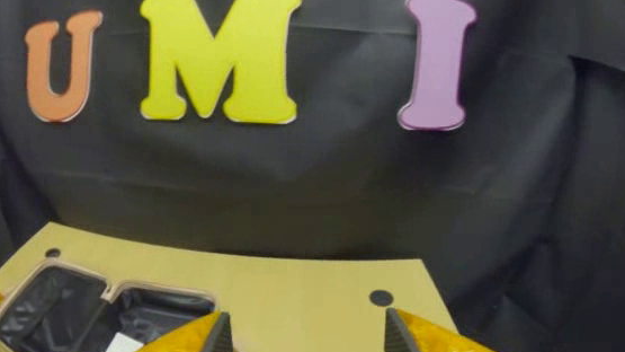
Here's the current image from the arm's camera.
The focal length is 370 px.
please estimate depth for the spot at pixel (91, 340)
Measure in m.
Depth: 0.49m.
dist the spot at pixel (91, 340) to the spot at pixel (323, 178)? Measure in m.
Roughly 0.60m.
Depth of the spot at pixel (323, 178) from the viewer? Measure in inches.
Somewhere near 32in.
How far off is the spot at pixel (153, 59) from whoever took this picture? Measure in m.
0.71m or so.
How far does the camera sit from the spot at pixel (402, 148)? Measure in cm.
The camera is 80cm from the spot at pixel (402, 148).
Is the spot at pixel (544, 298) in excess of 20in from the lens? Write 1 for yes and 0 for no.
1
